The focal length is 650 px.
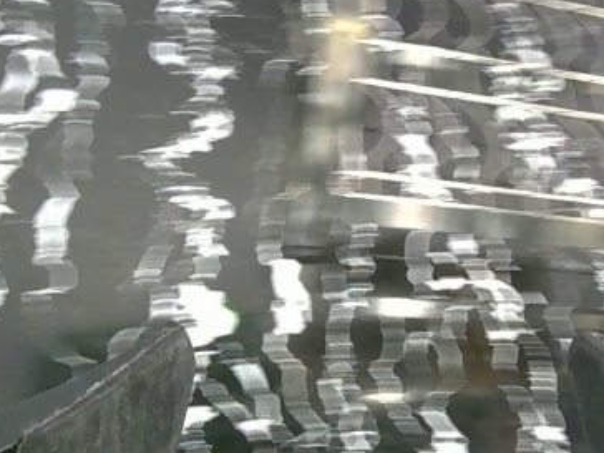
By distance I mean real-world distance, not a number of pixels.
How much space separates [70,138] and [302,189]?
15.7cm

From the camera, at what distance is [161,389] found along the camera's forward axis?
129mm

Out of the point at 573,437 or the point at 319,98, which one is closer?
the point at 573,437

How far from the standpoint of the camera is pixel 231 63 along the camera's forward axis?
515mm

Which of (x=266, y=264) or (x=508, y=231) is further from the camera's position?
(x=508, y=231)

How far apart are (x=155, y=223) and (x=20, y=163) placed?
94 millimetres

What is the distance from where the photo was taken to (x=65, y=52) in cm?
49.7

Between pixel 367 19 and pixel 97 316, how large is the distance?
339 millimetres

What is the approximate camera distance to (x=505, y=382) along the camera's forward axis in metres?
0.405

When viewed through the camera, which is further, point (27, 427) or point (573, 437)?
point (573, 437)

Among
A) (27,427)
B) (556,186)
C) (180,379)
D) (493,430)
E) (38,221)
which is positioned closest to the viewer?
(27,427)

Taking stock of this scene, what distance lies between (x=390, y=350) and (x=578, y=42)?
1.255 ft

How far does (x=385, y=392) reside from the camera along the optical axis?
1.285 feet

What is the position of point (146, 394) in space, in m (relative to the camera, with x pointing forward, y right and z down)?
(0.123, -0.028, 0.031)

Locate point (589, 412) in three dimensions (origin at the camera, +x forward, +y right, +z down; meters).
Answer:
(0.128, 0.061, 0.039)

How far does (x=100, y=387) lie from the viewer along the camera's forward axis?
0.353 ft

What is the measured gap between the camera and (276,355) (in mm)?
396

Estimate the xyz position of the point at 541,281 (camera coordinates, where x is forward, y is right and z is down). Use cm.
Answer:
(45.0, 17.4, 4.0)

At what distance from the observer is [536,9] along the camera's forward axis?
61.4 centimetres

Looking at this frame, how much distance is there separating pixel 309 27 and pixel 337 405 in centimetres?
31.9

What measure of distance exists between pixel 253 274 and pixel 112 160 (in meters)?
0.124

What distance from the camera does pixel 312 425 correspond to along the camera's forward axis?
1.233 feet

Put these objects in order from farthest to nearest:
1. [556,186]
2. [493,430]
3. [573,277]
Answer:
[556,186] > [573,277] > [493,430]
